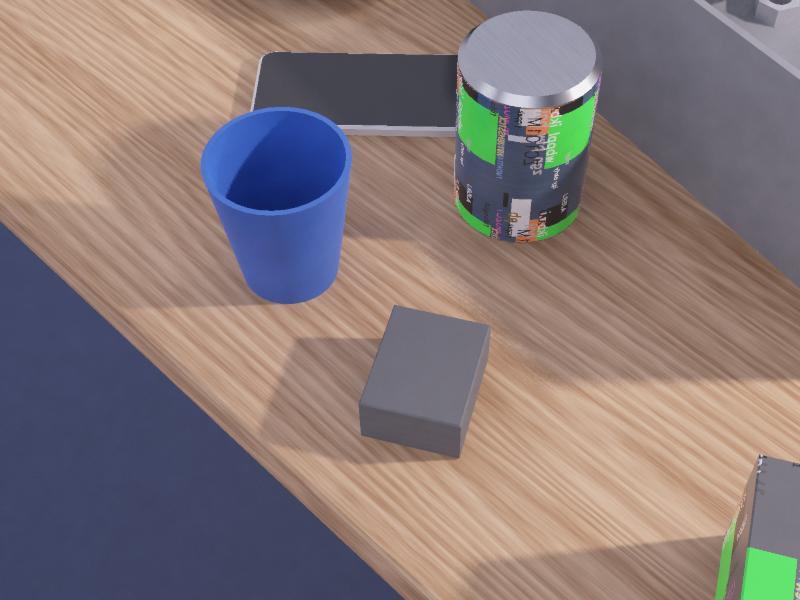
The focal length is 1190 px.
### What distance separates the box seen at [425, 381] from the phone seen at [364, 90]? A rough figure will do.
Around 236mm.

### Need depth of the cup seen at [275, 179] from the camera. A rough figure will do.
Around 647mm.

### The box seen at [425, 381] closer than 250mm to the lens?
No.

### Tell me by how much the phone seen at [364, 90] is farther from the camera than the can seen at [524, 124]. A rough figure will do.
Around 144mm.

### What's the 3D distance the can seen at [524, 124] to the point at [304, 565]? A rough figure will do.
Around 909mm.

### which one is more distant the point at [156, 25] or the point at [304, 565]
The point at [304, 565].

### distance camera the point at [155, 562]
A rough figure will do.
Around 1396mm.

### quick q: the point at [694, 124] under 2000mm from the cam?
Yes.

